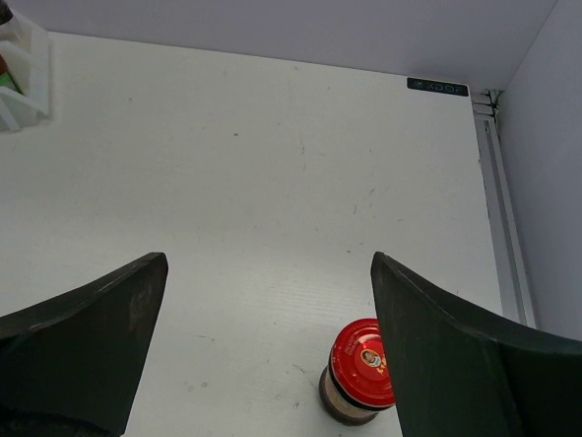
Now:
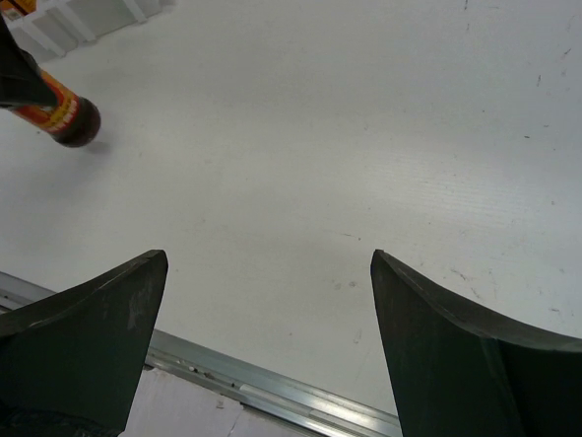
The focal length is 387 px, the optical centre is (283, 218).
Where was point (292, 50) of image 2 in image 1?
[162, 171]
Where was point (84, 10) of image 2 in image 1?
out of view
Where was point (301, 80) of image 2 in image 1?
[168, 196]
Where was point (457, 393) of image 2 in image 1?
on the gripper
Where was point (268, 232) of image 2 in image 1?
hidden
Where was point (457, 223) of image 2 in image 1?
[297, 322]
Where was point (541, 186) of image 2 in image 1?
[360, 290]
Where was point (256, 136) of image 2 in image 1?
[120, 243]
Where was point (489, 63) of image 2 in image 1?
[320, 194]
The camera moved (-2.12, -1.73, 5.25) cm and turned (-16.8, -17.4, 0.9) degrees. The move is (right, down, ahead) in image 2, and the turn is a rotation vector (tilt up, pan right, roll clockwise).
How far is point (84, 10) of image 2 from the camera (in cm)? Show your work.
Match in image 1: out of view, so can't triangulate
Estimated depth ≈ 55.9 cm
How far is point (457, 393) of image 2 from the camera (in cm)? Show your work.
Match in image 1: it moves with the camera, so can't triangulate
Estimated depth ≈ 7.9 cm
